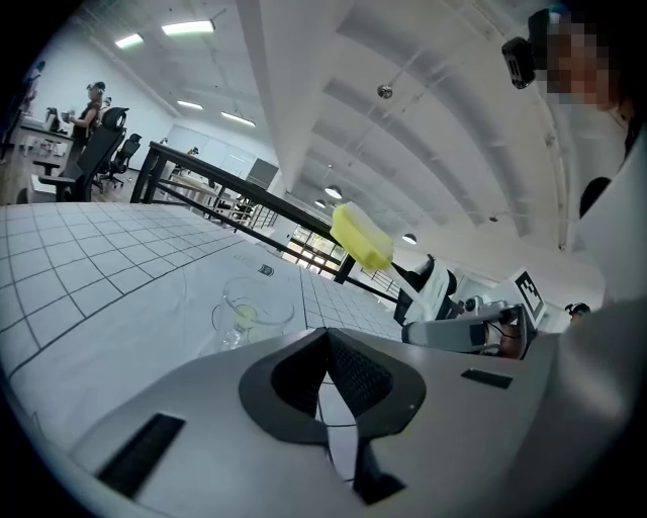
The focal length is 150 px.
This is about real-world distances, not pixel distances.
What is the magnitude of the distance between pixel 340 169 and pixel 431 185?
2.70 m

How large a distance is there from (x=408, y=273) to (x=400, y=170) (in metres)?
3.90

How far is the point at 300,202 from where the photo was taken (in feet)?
21.74

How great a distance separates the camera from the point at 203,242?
41.7cm

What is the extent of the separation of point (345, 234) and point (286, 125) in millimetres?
3242

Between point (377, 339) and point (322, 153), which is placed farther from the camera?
point (322, 153)

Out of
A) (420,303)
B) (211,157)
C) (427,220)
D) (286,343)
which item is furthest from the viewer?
(427,220)

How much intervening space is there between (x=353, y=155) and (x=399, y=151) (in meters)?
1.26

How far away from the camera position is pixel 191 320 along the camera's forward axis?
0.550 feet

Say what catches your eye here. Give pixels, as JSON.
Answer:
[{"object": "cup", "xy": [251, 308]}]

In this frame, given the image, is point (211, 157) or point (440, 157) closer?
point (440, 157)

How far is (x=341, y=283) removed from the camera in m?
0.97

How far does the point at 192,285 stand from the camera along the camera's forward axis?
0.753ft

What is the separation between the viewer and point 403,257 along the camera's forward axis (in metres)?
6.06

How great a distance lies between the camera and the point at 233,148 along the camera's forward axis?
152.47 inches

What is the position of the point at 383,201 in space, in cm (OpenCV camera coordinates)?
(211.2, -186.1, 502.9)

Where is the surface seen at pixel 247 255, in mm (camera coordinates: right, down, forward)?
(-280, 4, 523)

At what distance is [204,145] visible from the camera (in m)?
3.42
